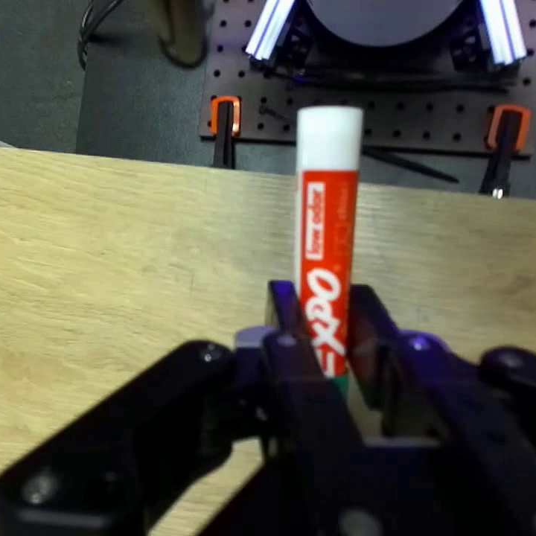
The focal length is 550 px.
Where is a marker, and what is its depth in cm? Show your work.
Position in the image: (327, 230)
Edges: (299, 243), (353, 246)
Span in the image = sqrt((353 - 299)^2 + (246 - 243)^2) = 54 px
Actual span ≈ 1.6 cm
Depth = focal length * actual span / span in the image = 550 * 1.6 / 54 = 16.3 cm
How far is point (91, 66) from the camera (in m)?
0.578
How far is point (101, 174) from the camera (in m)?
0.391
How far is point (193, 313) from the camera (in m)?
0.374
